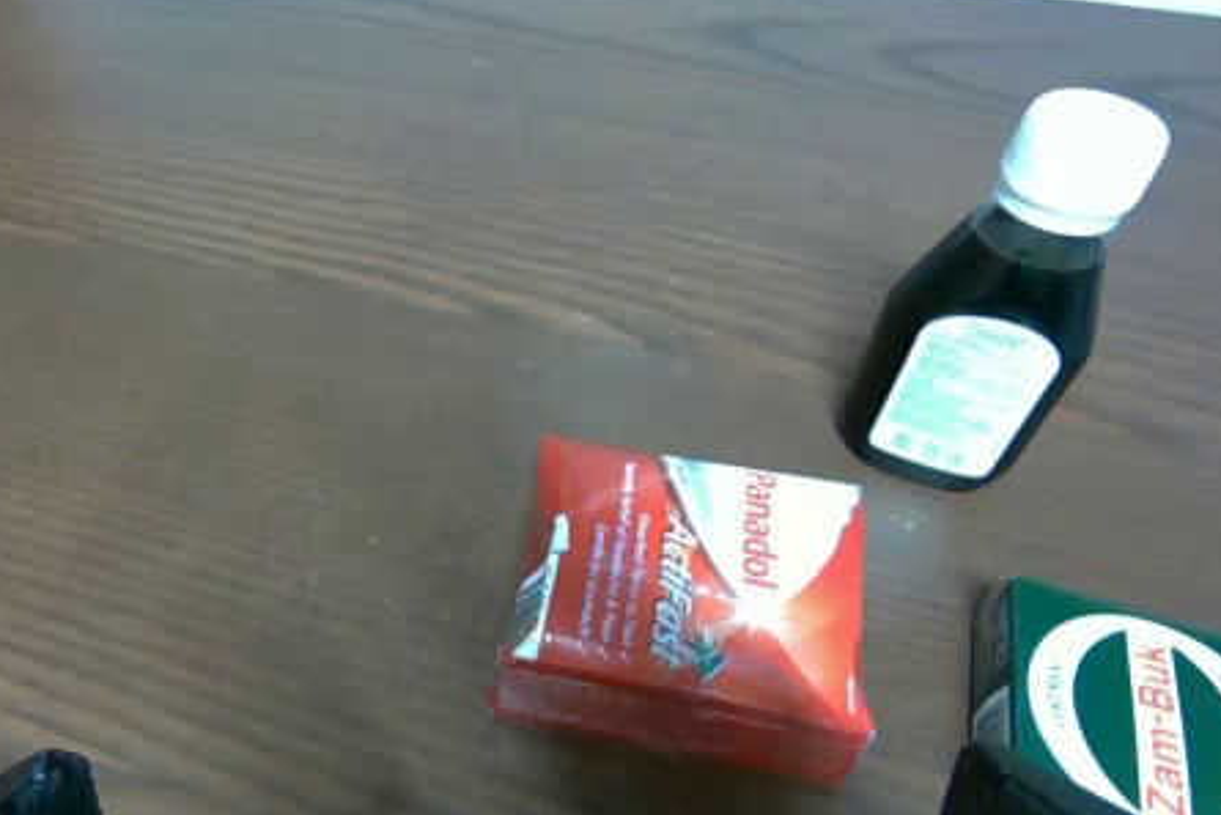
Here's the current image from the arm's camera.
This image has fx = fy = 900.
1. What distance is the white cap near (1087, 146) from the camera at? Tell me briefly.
The camera is 197 mm from the white cap near (1087, 146).
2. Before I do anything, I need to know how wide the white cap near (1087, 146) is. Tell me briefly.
About 30 mm, judging by the image.
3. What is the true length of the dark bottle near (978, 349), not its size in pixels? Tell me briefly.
Probably 112 mm.
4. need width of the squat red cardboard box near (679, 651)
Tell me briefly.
Looks like 79 mm.
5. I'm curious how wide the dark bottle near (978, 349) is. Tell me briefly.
It's about 46 mm across.
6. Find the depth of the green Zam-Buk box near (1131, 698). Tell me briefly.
201 mm, roughly.
